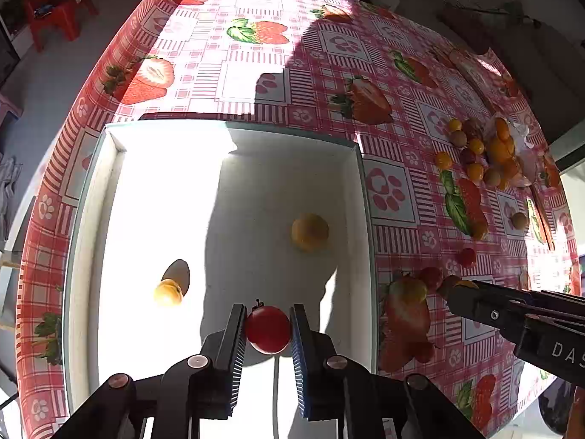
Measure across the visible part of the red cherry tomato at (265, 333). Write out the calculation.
Physical size ≈ 2.2 cm
Endpoints: (256, 350), (280, 309)
Apparent size = √((280 − 256)² + (350 − 309)²) = 48 px
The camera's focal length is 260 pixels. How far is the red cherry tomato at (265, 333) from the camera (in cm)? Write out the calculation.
Depth = focal length × physical size ÷ apparent size = 260 × 2.2 ÷ 48 = 11.9 cm
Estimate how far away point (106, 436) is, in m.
0.043
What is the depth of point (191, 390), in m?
0.066
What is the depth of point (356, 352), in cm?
17.9
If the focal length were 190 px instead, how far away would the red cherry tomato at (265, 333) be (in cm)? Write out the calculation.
Depth = focal length × physical size ÷ apparent size = 190 × 2.2 ÷ 48 = 8.7 cm
